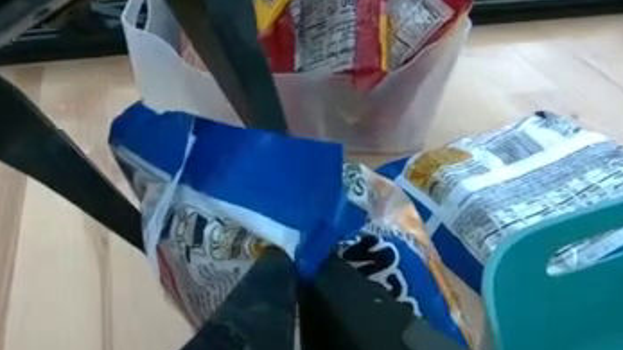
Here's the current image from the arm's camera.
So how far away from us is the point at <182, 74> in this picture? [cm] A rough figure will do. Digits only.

33

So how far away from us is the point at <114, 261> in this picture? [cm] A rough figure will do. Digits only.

28

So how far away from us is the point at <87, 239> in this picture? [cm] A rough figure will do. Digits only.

29

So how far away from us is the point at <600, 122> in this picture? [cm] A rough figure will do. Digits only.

42

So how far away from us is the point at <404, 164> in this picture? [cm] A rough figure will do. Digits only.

32

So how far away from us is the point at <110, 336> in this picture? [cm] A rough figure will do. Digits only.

24

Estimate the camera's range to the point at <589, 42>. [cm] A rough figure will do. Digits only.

52

